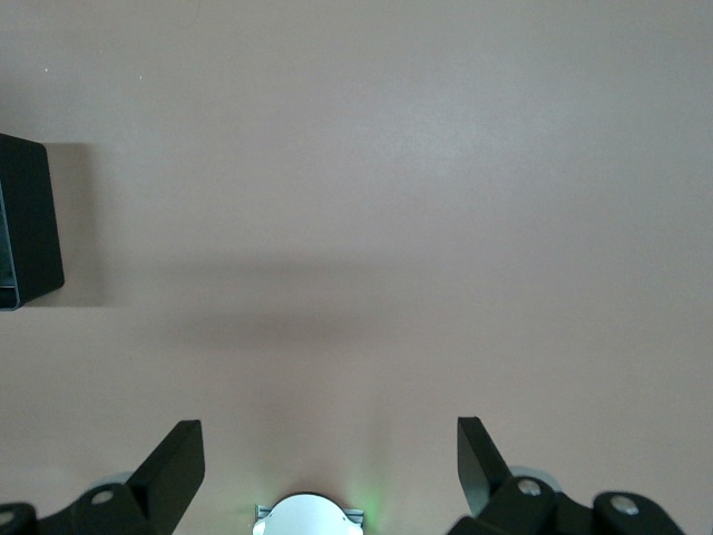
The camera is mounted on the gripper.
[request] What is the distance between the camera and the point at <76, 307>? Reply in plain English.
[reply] From the lens, the point at <76, 307> is about 68.8 centimetres away.
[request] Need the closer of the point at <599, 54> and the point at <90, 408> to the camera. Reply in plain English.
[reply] Of the two, the point at <599, 54> and the point at <90, 408>, the one nearest the camera is the point at <599, 54>.
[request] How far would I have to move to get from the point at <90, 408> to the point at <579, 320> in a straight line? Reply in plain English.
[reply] The 3D distance between the point at <90, 408> and the point at <579, 320> comes to 80.8 centimetres.
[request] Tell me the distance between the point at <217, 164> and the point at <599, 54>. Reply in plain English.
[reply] The point at <599, 54> lies at a distance from the point at <217, 164> of about 55.8 centimetres.
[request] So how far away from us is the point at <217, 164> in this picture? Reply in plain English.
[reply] The point at <217, 164> lies at roughly 63.5 centimetres from the camera.
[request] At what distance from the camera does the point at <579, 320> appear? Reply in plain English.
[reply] From the look of it, the point at <579, 320> is 65.3 centimetres from the camera.
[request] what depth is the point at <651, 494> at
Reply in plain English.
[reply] The depth of the point at <651, 494> is 70.2 centimetres.
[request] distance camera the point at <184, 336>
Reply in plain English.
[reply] The point at <184, 336> is at a depth of 68.9 centimetres.
